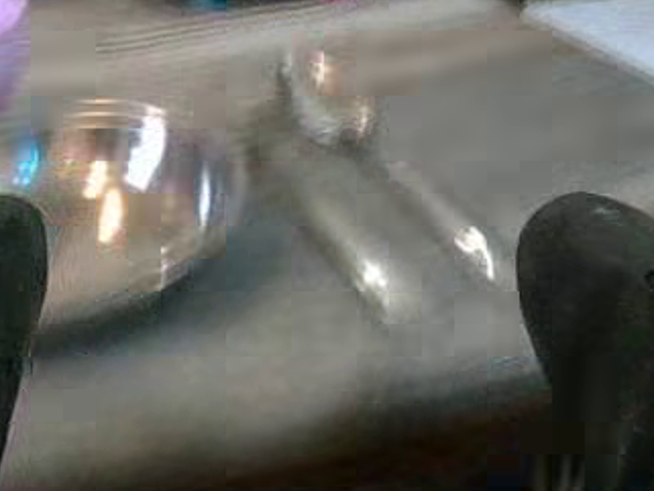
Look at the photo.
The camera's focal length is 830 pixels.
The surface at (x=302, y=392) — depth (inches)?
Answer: 9.7 inches
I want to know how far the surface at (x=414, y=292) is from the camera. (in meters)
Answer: 0.284 meters
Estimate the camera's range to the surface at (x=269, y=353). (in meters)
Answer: 0.260 meters
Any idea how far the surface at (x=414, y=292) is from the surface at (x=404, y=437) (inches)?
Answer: 1.9 inches
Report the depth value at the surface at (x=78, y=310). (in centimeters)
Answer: 23.4 centimeters
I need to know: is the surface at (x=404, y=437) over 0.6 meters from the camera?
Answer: nope
